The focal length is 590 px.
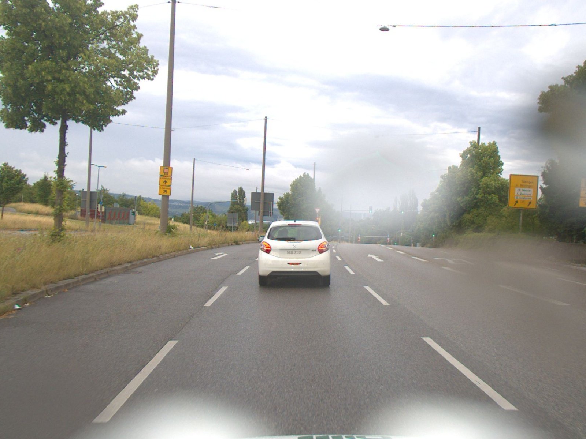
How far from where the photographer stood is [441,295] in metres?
12.1

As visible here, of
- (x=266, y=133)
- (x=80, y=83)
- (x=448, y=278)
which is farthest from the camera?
(x=266, y=133)

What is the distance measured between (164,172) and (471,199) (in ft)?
104

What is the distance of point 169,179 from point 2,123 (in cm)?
1217

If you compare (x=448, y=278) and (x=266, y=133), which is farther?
(x=266, y=133)

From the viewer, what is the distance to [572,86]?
26.3m

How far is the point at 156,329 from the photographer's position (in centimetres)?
824

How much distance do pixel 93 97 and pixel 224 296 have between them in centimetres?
827

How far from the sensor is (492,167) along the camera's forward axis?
5305cm

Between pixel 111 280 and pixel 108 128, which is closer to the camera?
pixel 111 280

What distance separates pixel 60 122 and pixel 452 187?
136 feet

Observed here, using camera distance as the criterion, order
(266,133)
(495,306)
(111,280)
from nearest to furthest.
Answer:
(495,306) → (111,280) → (266,133)

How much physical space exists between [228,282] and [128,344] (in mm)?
7183

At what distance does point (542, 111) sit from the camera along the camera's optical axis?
2580 centimetres

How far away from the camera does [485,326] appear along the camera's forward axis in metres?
8.67

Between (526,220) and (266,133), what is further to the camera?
(266,133)

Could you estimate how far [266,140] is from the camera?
60433mm

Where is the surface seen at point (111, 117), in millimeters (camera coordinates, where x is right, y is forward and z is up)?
(-5373, 17753, 2900)

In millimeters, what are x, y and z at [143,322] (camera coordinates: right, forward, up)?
(-2226, 8877, -1459)

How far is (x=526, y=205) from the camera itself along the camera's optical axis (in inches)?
1394

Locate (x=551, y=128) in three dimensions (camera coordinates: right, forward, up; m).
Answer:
(11.28, 25.38, 3.80)

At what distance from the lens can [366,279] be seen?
1532 cm

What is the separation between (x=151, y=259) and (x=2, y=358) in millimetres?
13592
